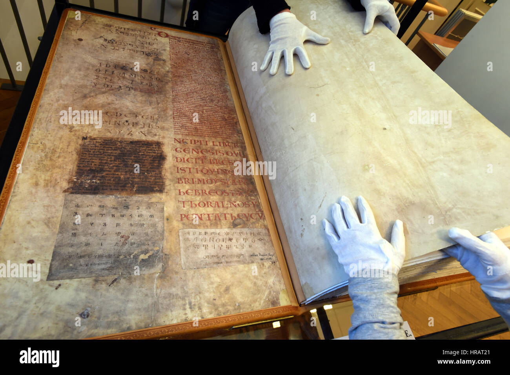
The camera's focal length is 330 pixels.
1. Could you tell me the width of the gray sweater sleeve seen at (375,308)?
12.4cm.
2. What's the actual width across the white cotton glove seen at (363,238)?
12.6cm.
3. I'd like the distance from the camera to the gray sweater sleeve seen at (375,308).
66.1cm.
